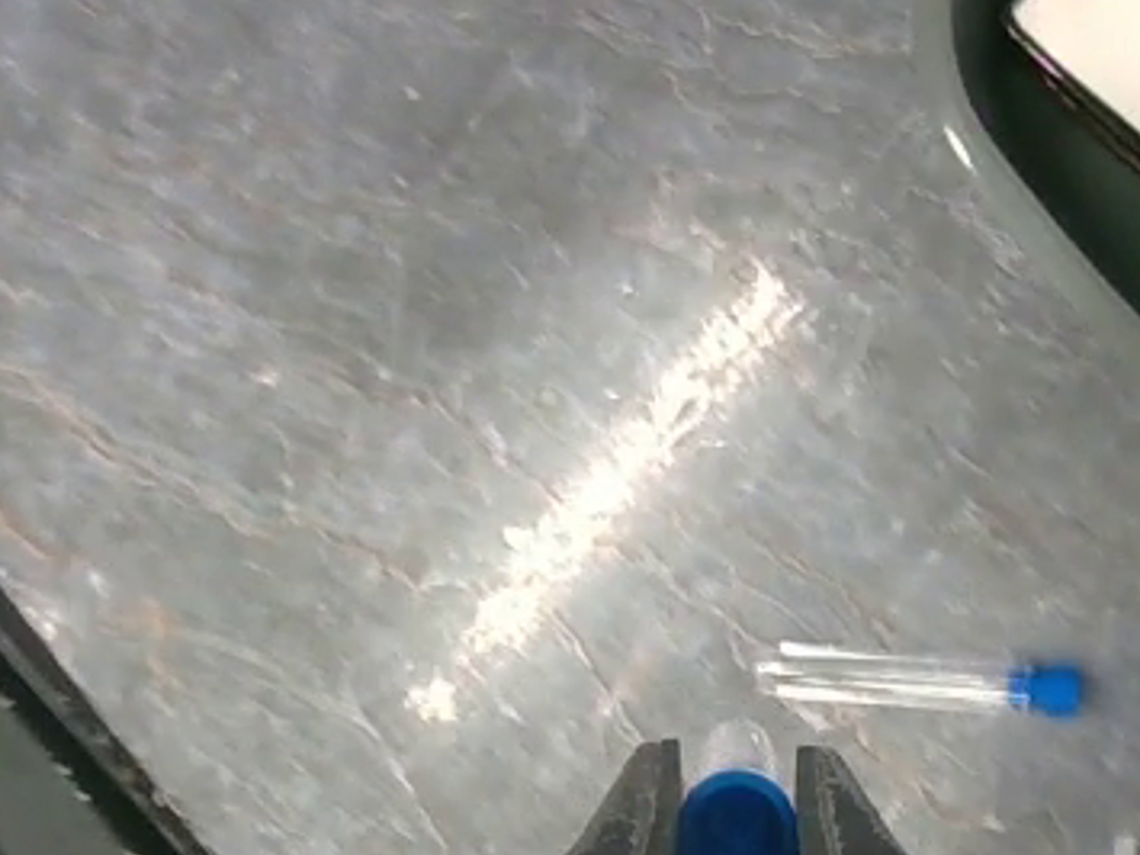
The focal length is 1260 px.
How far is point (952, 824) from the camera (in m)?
0.34
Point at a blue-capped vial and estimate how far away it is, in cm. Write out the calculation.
Position in the image: (740, 827)
Edge pixels: (682, 814), (794, 814)
Span in the image = 794 - 682 = 112 px
True span ~ 1.1 cm
Distance from the camera = focal length * true span / span in the image = 1260 * 1.1 / 112 = 12.4 cm
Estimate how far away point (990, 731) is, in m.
0.33
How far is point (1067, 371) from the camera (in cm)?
32.2
